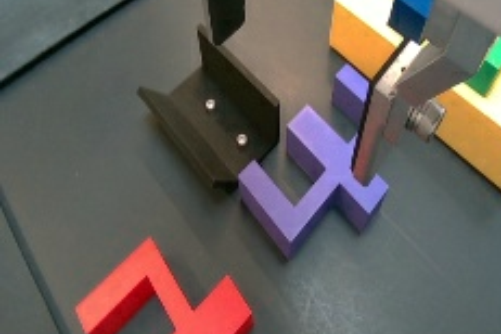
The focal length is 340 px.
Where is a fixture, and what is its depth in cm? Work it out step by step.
Location: (213, 120)
Edges: (183, 81), (258, 159)
Span in the image = √((258 - 183)² + (159 - 81)²) = 108 px
Physical span ≈ 11.7 cm
Distance = focal length · physical span / span in the image = 340 · 11.7 / 108 = 36.8 cm
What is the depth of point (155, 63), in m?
0.409
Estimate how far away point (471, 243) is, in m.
0.311
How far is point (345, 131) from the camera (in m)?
0.367
